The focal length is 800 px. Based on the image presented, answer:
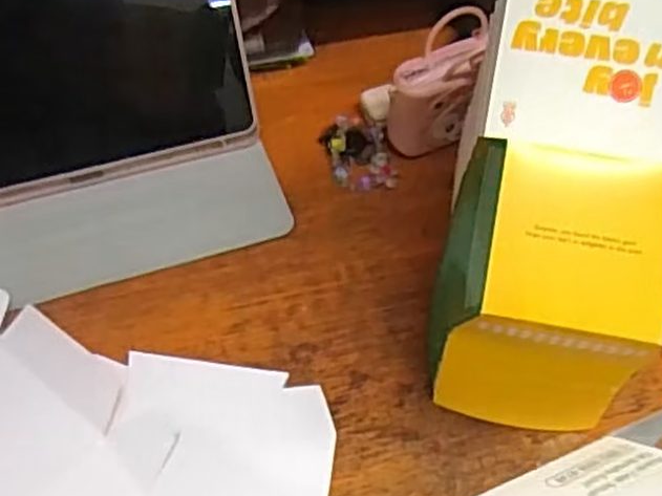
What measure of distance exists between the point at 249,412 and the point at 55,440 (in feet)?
0.39

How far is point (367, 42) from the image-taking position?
0.74 metres

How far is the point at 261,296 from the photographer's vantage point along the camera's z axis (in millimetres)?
584

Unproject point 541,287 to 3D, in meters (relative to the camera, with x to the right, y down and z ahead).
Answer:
(0.105, 0.020, 0.395)

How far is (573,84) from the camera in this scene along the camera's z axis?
437mm

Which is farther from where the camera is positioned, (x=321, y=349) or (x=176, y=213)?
(x=176, y=213)

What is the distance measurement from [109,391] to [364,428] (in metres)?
0.17

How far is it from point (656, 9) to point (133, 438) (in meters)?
0.40

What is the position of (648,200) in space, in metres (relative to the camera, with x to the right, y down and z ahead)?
(0.156, -0.023, 0.388)

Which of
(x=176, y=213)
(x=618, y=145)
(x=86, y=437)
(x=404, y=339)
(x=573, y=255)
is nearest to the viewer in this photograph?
(x=573, y=255)

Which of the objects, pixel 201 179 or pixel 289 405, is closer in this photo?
pixel 289 405

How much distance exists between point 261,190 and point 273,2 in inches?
6.75

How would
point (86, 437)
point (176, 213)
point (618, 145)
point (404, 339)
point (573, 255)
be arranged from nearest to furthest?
point (573, 255)
point (618, 145)
point (86, 437)
point (404, 339)
point (176, 213)

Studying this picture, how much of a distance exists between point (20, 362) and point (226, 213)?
18.2cm

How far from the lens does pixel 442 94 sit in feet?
2.00

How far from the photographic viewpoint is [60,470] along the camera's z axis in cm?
49.8

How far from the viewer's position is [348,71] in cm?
72.4

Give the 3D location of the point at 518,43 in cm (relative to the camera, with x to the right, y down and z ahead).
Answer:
(10.4, -11.3, 43.7)

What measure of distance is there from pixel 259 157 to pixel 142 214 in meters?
0.10

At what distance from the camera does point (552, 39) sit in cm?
43.4

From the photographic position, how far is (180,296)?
1.914ft

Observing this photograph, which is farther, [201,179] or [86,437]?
[201,179]

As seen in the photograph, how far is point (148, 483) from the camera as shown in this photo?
0.50 metres
